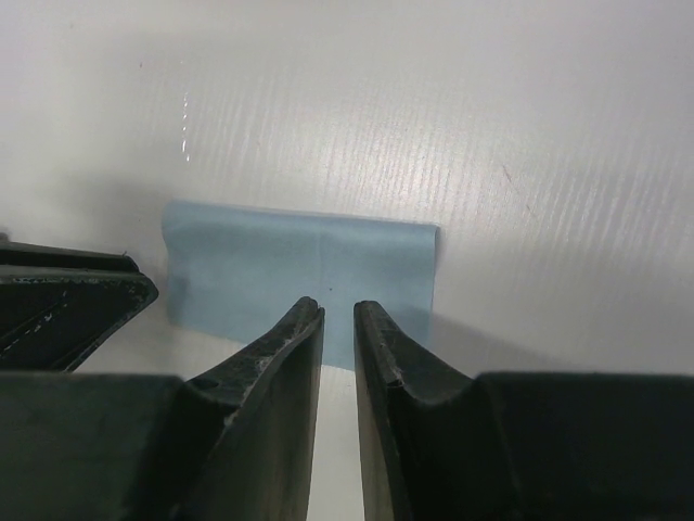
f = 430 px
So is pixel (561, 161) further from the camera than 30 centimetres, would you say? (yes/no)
No

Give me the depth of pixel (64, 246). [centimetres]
Around 25.5 centimetres

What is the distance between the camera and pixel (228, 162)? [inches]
Around 8.3 inches

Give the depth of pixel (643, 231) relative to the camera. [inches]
Around 5.9 inches

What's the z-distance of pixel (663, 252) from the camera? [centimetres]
Around 14.9 centimetres

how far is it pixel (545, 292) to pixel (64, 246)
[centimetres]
Around 26.4 centimetres

